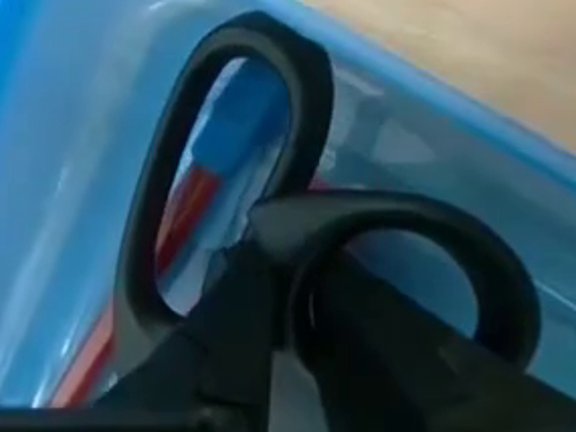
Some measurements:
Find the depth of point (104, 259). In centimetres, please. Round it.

14

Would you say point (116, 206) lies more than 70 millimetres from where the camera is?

Yes

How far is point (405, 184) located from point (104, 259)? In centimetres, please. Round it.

7

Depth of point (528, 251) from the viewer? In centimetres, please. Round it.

11

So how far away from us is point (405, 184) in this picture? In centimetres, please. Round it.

12

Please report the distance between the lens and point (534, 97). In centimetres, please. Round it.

11

